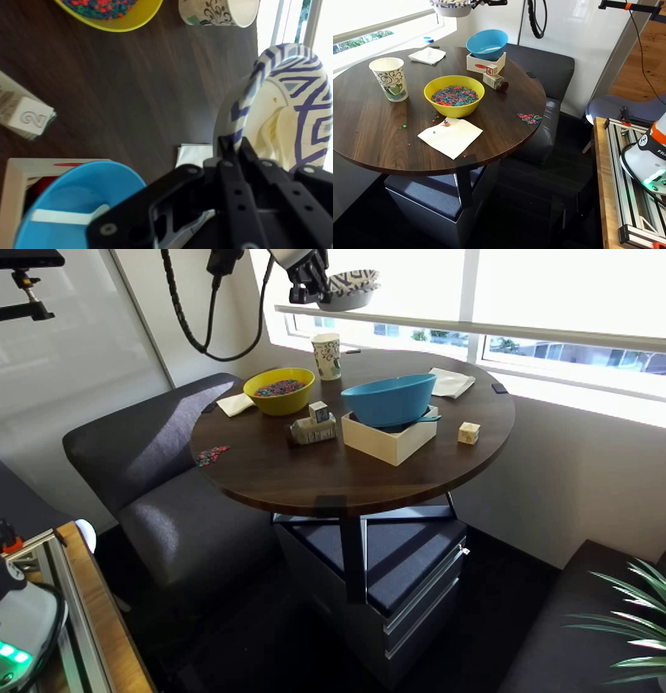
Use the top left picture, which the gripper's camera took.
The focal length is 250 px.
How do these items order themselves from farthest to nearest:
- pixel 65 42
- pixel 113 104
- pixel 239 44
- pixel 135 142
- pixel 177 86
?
1. pixel 239 44
2. pixel 177 86
3. pixel 135 142
4. pixel 113 104
5. pixel 65 42

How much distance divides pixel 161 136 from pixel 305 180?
36.4 cm

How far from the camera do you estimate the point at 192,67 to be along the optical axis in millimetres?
493

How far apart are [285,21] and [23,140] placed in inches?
44.55

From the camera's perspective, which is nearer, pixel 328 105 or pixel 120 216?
pixel 120 216

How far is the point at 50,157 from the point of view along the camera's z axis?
342mm

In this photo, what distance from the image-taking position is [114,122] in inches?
15.63

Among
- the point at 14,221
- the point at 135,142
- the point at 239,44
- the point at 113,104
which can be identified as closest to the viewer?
the point at 14,221

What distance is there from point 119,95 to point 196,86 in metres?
0.18

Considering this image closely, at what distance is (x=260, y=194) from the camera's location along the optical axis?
0.396 feet

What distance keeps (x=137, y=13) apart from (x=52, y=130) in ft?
0.62

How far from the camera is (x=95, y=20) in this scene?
30.0 centimetres

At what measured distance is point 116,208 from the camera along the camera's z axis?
3.75 inches

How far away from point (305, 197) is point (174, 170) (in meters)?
0.06

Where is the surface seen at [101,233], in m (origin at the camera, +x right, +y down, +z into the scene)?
(-0.021, 0.035, 0.083)

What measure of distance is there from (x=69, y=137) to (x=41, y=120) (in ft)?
0.33

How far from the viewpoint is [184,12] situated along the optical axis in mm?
440

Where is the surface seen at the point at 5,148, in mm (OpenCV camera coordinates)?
(-184, 27, 306)

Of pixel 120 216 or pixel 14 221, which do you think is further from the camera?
pixel 14 221

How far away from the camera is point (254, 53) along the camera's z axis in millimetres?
636

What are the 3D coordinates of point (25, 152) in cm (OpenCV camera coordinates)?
(-16.9, 3.3, 32.1)

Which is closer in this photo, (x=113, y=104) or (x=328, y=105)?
(x=328, y=105)

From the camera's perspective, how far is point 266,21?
1055 millimetres
